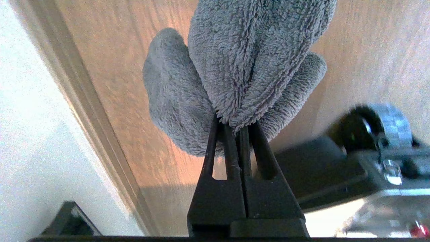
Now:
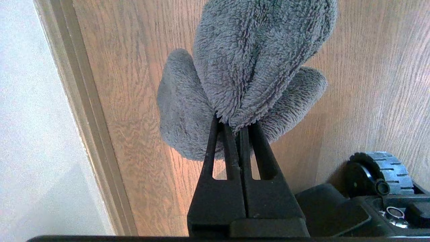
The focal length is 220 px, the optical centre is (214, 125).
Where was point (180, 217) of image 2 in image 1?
[177, 168]
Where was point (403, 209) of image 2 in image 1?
[400, 163]
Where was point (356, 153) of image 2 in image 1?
[357, 104]
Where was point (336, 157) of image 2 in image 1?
[336, 107]
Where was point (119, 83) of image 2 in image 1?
[97, 28]
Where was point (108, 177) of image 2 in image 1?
[99, 133]
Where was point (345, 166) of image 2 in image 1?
[344, 117]
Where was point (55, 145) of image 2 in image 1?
[32, 103]
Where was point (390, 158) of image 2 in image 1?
[393, 109]
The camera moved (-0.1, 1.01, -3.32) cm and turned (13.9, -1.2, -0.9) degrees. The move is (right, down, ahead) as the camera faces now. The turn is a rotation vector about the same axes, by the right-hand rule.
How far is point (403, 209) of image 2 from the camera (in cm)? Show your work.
Match in image 1: (400, 163)
Lens distortion: small
Corrected for the turn = (400, 163) rotated by (-13.9, 1.2, 0.9) degrees = (422, 226)
Shift in x = 422 - 403 = 19 px
Pixels from centre = 422 - 214 = 208 px
Depth = (focal length * move right - pixels from centre * move ahead) / shift = (220 * (-0.1) - 208 * (-3.32)) / 19 = (-22 - (-690.56)) / 19 = 668.56 / 19 = 35.2 cm
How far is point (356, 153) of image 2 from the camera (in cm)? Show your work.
Match in image 1: (357, 104)
Lens distortion: small
Corrected for the turn = (357, 104) rotated by (-13.9, 1.2, 0.9) degrees = (365, 160)
Shift in x = 365 - 356 = 9 px, too small to triangulate
Estimated depth: about 51.1 cm
